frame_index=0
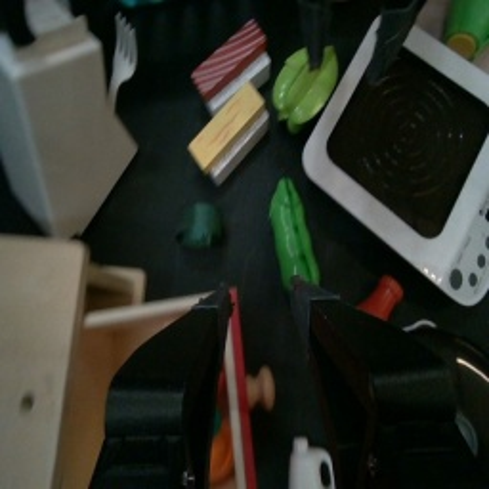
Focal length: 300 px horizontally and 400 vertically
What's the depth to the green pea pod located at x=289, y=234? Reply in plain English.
About 26.5 cm.
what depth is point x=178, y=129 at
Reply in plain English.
Around 30.6 cm.
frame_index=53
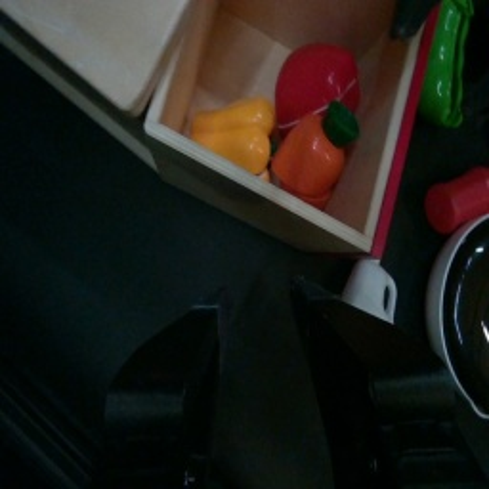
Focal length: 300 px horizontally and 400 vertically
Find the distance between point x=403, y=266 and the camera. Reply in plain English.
22.1 cm or so.
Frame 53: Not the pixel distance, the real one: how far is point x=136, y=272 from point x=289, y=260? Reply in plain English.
Straight line: 10.3 cm.
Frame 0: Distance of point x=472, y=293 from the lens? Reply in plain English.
Its depth is about 25.7 cm.
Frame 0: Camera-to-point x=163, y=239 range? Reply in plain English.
Roughly 29.1 cm from the viewpoint.
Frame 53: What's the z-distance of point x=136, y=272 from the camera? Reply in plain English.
Point x=136, y=272 sits about 19.9 cm away.
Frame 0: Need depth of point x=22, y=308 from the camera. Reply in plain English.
Maybe 17.7 cm.
